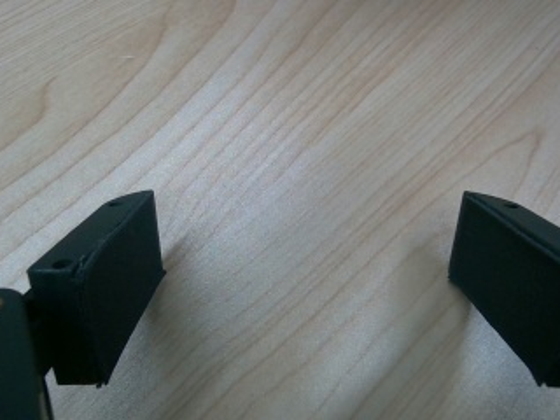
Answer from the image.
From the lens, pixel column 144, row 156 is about 12 cm away.
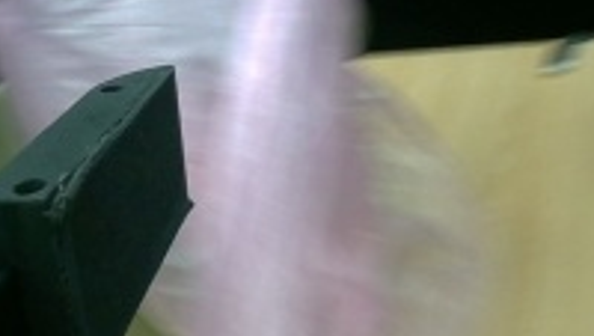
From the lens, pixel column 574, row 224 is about 42 cm away.
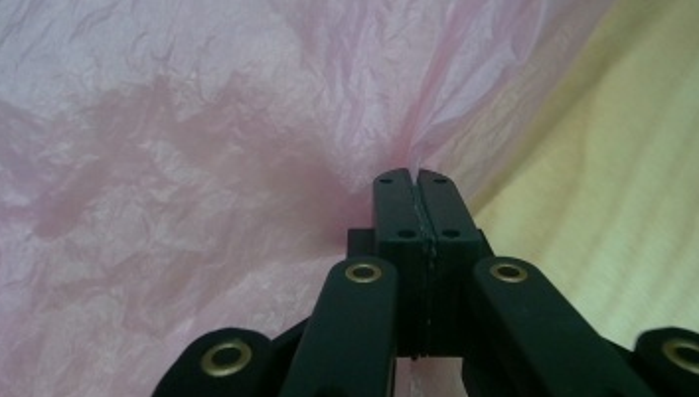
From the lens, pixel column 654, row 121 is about 13 cm away.
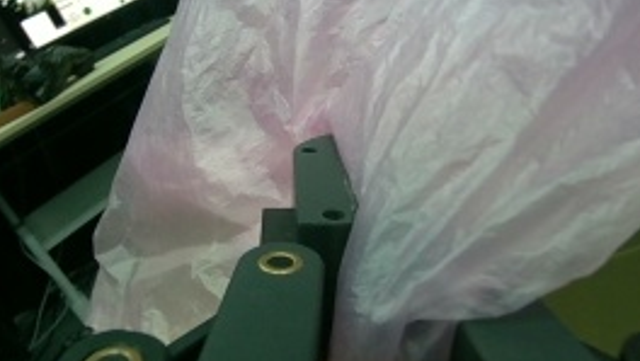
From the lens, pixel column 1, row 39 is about 166 cm away.
